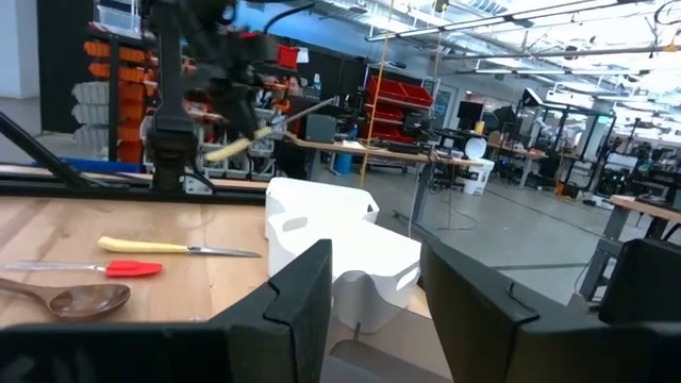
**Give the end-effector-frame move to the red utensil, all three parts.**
The TCP reaches the red utensil after a tool-frame translation of 11.1 in left, 6.9 in down and 10.2 in forward.

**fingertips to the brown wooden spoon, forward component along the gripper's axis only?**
In the pointing direction, the distance still to close between the jaws and the brown wooden spoon is 7.1 in.

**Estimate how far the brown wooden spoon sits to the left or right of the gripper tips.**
For the fingers to line up with the brown wooden spoon, the hand should shift 10.6 in left.

